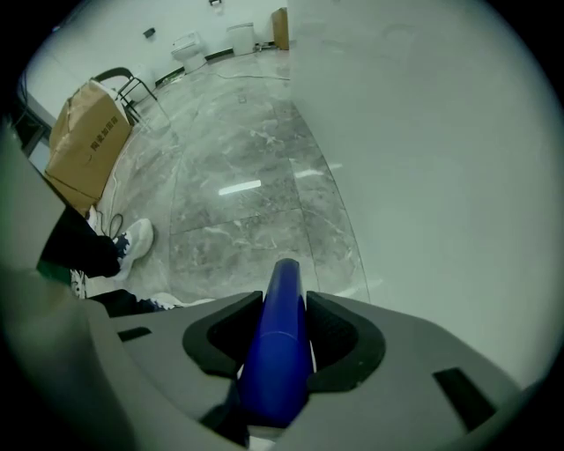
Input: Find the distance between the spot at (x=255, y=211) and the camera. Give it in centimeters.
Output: Around 32.4 centimeters.
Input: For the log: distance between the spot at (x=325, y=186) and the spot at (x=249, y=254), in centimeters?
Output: Around 25.7 centimeters.
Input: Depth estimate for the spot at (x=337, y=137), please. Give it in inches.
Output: Around 10.2 inches.
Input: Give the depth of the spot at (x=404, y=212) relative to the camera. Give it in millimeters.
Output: Around 140 millimeters.
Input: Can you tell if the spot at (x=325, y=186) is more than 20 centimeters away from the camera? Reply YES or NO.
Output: YES.
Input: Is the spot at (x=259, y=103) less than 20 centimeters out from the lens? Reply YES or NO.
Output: NO.
